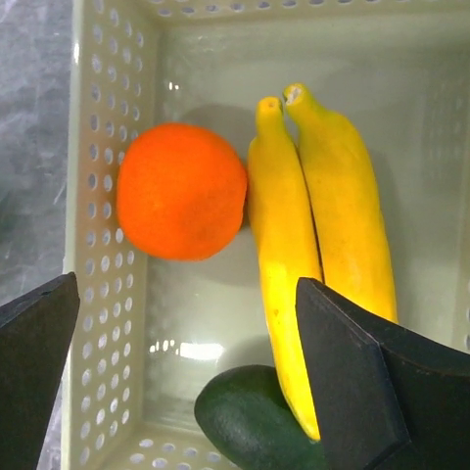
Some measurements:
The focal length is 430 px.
[request] Taking x to grow rightward, would the offset dx = x_centre - x_object for the pale green basket at [104, 245] be negative or positive?
[reply] Positive.
[request] Measuring sideways from the pale green basket at [104, 245], which edge of the frame, left or right, could a ruler reach in the shortest distance?
[reply] Left.
[request] If this photo were rotated 90 degrees counterclockwise, would the yellow bananas at [318, 226] be below or above the orange ball at [179, 190]?
[reply] Above.
[request] Would shifting the gripper slightly rightward, as seen by the camera, bring it nearer to the yellow bananas at [318, 226]?
[reply] Yes.
